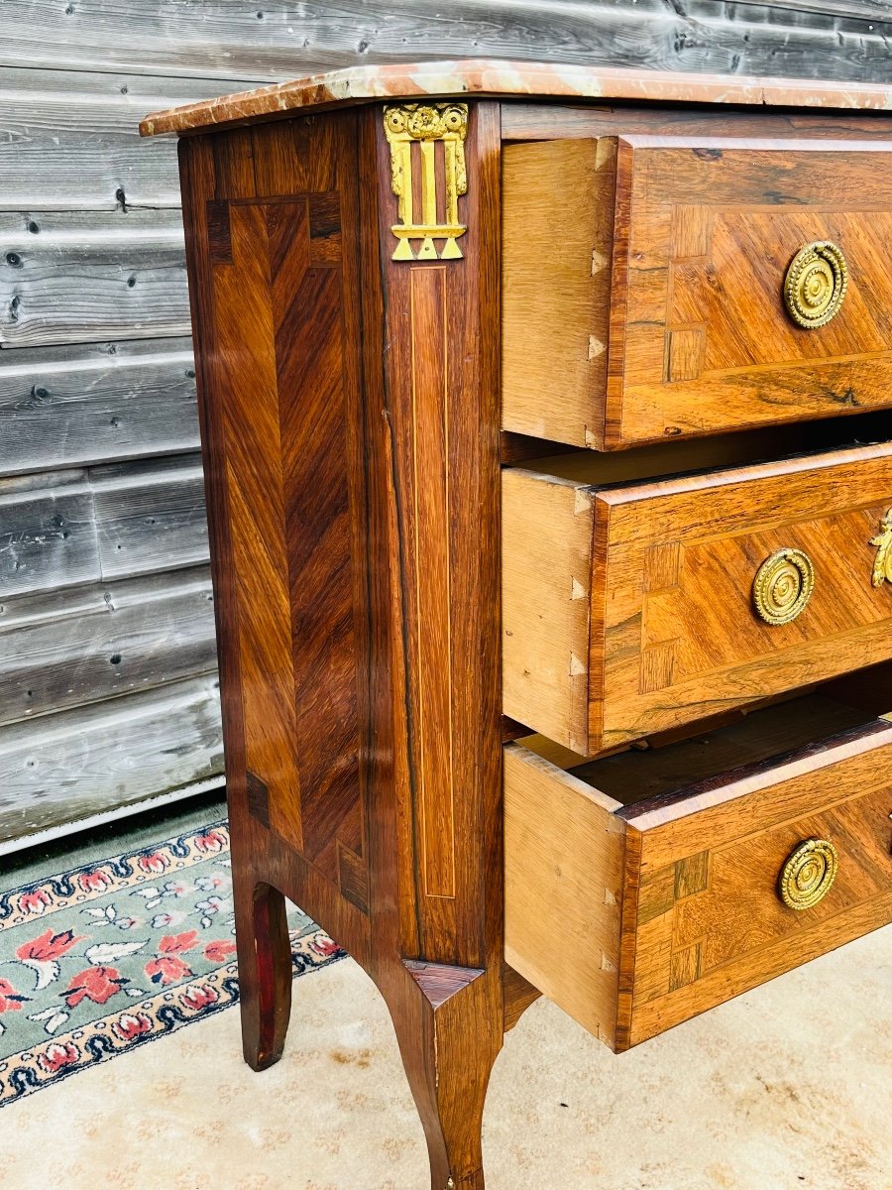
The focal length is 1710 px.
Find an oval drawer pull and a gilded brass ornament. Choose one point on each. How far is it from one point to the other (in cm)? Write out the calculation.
Oval drawer pull: at (816, 284), depth ≈ 116.9 cm
Gilded brass ornament: at (429, 195), depth ≈ 110.0 cm
Offset across the image ≈ 26.7 cm
Depth offset = 116.9 - 110.0 = 6.9 cm
Distance = √(offset across the image² + depth offset²) = √(26.7² + 6.9²) = 27.6 cm
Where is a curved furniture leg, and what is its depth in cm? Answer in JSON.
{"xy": [262, 968], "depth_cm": 157.8}
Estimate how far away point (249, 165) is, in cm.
127.1
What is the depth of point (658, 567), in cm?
114.2
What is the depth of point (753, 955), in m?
1.260
